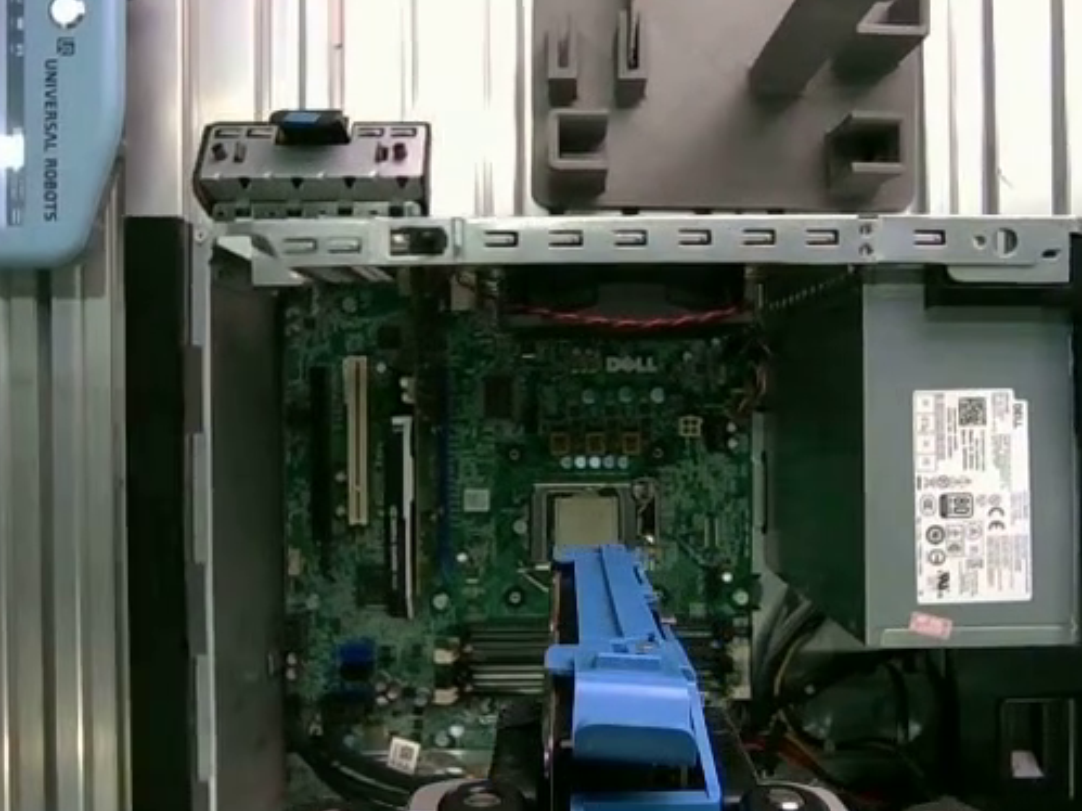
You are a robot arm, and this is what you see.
Would tapping the grey box seen at [872, 345] from the left move it closer to the middle of the image?
[A] yes
[B] no
B
If you counted objects on each side of the photo's vertical midline, which side's count, left or right, would leave out the grey box seen at [872, 345]?
[A] right
[B] left
B
